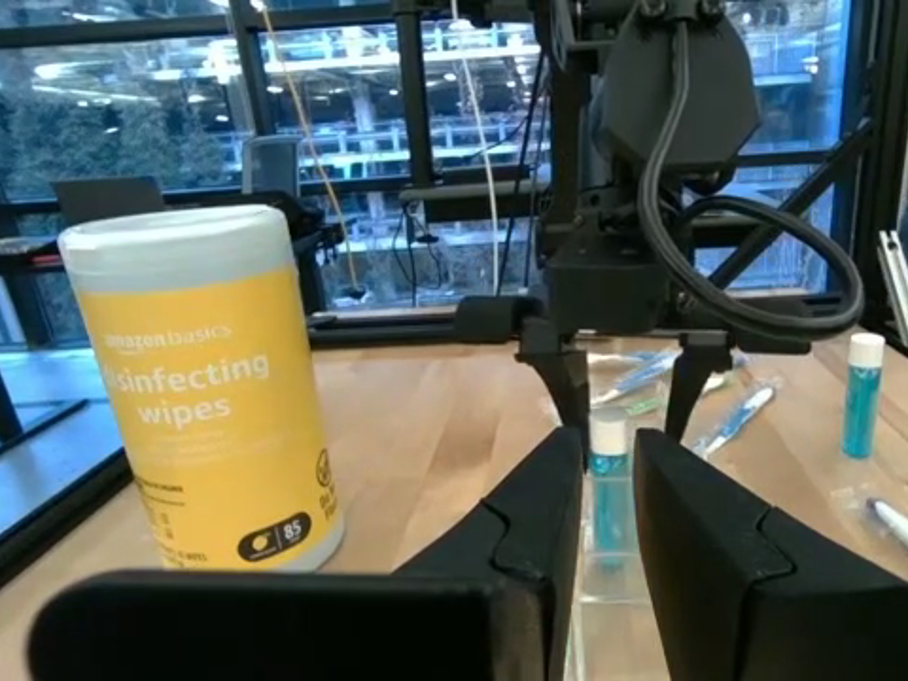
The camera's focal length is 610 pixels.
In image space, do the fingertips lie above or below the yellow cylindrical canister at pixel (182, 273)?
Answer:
below
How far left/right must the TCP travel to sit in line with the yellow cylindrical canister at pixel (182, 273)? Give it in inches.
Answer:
left by 7.2 in
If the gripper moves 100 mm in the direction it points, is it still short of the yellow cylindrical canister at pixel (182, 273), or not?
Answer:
yes
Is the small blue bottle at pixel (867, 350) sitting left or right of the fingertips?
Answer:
right
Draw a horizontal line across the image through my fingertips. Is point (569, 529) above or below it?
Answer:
below
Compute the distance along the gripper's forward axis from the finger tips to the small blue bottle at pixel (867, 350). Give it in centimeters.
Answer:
about 31.7 cm
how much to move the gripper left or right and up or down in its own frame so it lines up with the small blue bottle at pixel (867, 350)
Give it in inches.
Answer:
right by 8.7 in / down by 3.8 in
